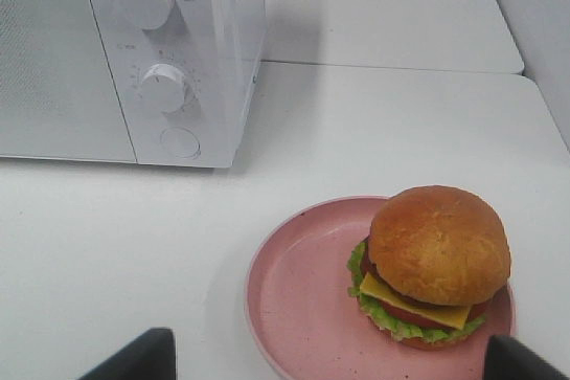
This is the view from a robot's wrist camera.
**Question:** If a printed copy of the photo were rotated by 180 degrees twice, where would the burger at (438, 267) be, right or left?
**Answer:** right

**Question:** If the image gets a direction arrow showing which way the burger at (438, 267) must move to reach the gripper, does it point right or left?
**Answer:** left

